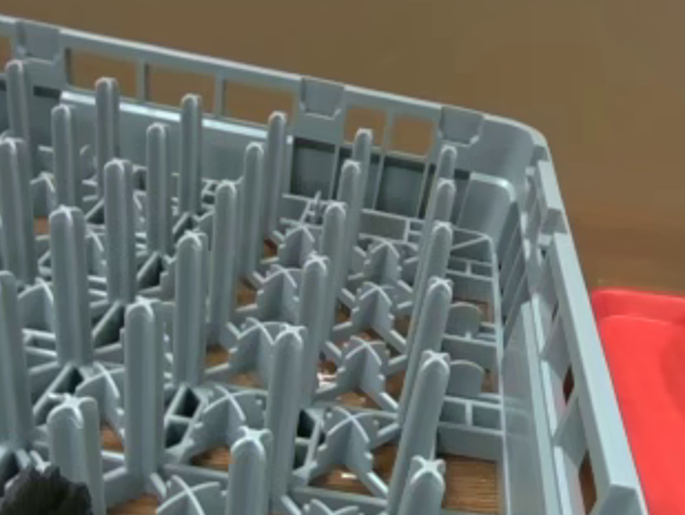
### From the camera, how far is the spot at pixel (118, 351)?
Approx. 35.5 cm

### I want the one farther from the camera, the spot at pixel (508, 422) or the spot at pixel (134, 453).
The spot at pixel (508, 422)

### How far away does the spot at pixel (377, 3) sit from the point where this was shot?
Approx. 55.8 cm

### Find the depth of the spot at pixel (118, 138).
Approx. 46.5 cm

